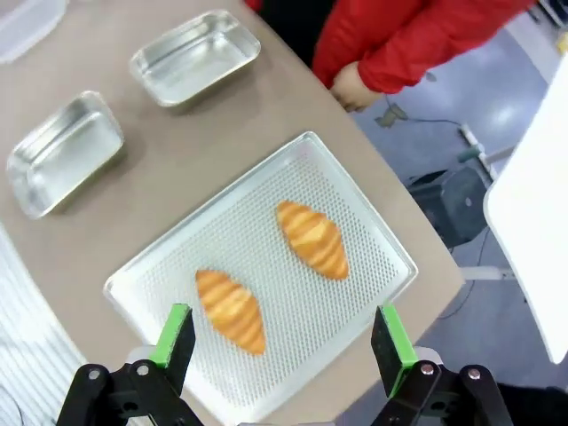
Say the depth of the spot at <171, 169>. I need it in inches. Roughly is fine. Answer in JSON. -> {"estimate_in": 18}
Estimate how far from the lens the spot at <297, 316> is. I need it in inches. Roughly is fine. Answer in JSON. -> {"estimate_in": 19}
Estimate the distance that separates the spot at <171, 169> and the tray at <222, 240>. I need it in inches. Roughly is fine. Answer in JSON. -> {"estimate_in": 5}
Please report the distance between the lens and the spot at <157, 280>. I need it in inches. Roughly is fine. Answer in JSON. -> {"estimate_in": 17}
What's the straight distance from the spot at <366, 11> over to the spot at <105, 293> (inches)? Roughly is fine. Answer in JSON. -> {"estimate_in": 23}
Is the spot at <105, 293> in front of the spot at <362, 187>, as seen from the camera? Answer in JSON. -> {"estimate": true}
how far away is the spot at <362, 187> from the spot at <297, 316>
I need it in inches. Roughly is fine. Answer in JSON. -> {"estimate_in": 9}
